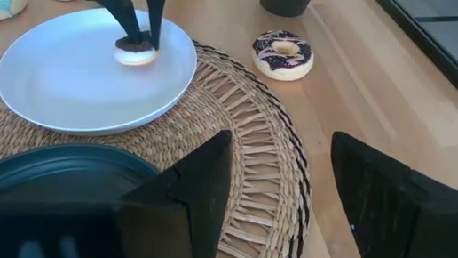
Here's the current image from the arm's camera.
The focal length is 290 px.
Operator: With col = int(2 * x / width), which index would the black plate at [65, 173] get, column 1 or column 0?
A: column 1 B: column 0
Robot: B
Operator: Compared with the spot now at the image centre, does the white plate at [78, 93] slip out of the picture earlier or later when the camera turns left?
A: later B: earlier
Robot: A
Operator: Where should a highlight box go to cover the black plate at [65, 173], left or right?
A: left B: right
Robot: A
